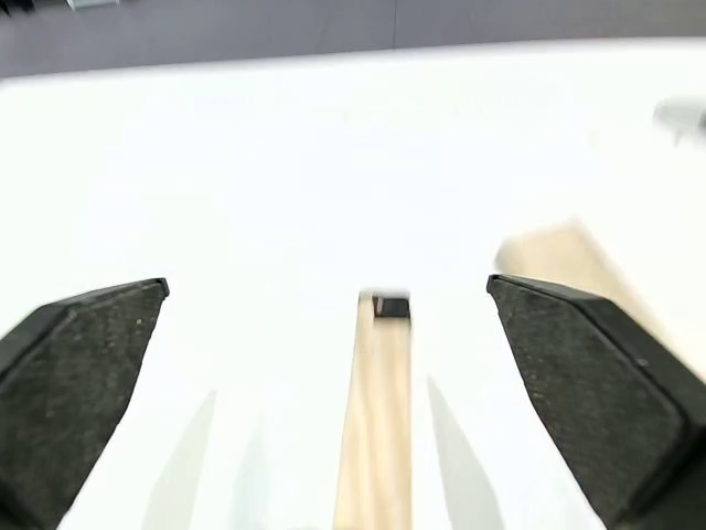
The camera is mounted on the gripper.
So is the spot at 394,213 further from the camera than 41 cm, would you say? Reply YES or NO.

NO

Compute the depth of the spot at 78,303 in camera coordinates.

7.5 cm

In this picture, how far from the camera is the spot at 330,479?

13.9 cm

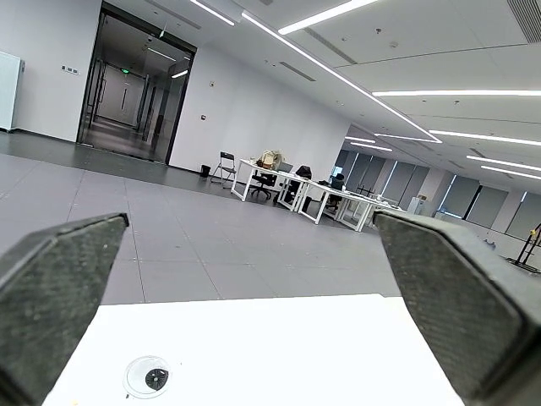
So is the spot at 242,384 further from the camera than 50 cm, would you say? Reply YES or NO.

NO

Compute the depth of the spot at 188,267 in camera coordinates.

187.4 cm

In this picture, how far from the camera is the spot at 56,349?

6.3 cm

